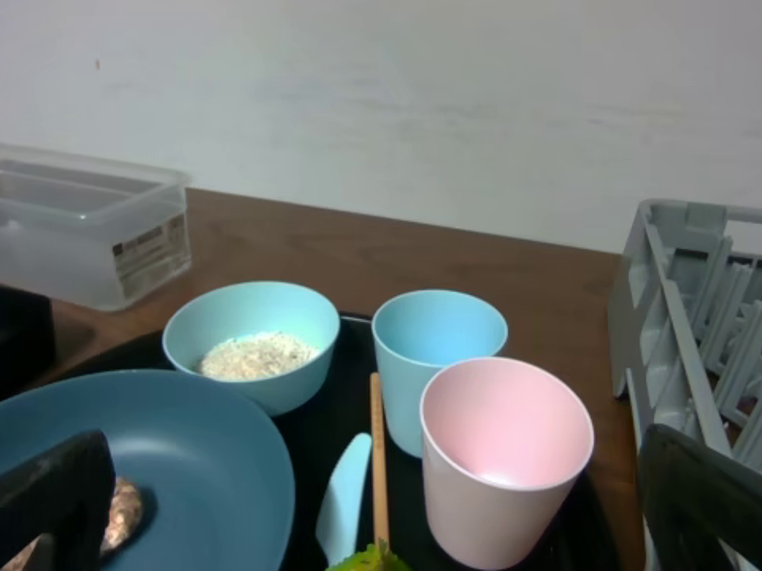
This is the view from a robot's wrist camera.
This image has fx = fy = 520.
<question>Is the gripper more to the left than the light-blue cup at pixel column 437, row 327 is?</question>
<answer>yes</answer>
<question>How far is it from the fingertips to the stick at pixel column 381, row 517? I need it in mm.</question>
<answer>198 mm</answer>
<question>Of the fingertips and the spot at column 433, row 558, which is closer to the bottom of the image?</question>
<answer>the spot at column 433, row 558</answer>
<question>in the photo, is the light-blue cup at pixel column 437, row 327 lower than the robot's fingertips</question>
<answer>no</answer>
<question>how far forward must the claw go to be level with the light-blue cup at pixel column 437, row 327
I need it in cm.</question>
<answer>21.2 cm</answer>
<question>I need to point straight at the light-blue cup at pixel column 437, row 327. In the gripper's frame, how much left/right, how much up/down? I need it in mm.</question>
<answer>right by 38 mm, then down by 89 mm</answer>
